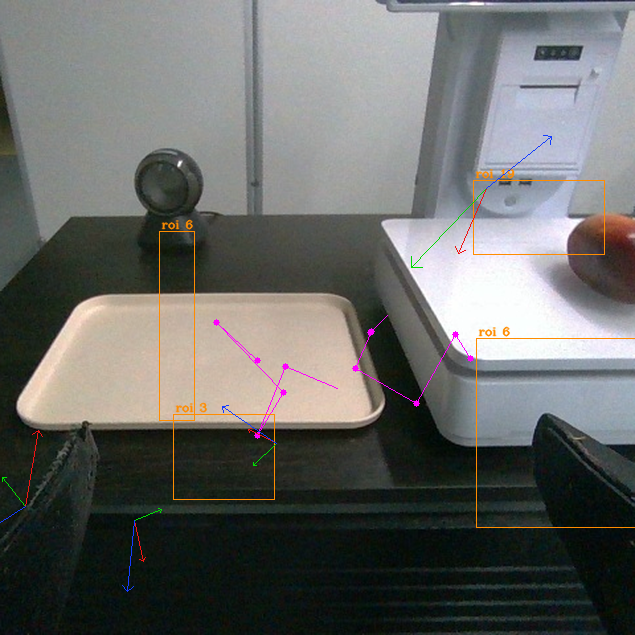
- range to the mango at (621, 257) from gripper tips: 391 millimeters
